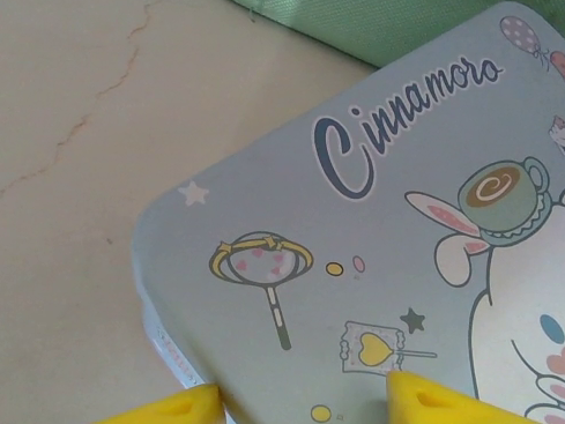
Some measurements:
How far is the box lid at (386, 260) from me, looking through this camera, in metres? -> 0.111 m
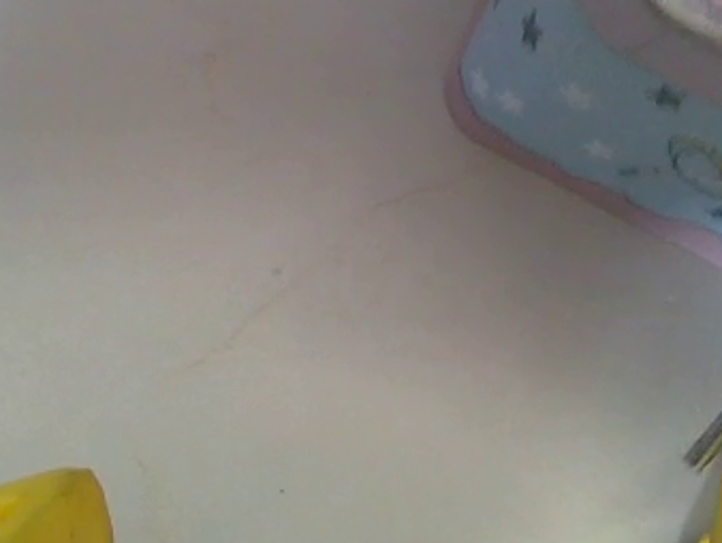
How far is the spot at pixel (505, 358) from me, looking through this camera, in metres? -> 0.178 m
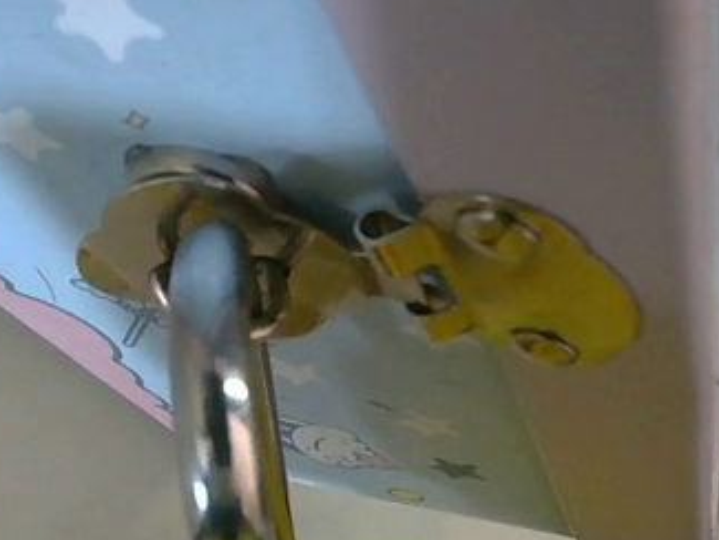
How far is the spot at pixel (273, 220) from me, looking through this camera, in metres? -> 0.069 m
